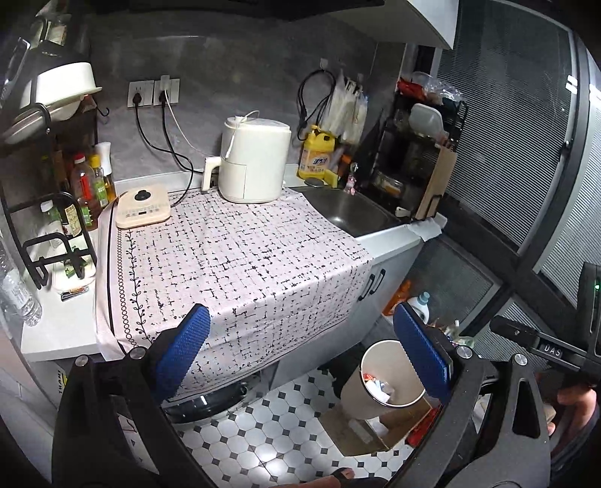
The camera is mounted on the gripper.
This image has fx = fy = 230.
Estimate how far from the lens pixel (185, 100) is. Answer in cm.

59 centimeters

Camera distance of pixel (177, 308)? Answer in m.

0.36 meters

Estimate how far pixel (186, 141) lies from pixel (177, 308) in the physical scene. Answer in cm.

59 centimeters

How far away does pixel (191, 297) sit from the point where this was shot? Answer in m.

0.39 meters

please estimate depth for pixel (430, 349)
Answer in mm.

73 millimeters

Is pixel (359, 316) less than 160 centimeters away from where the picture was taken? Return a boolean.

true

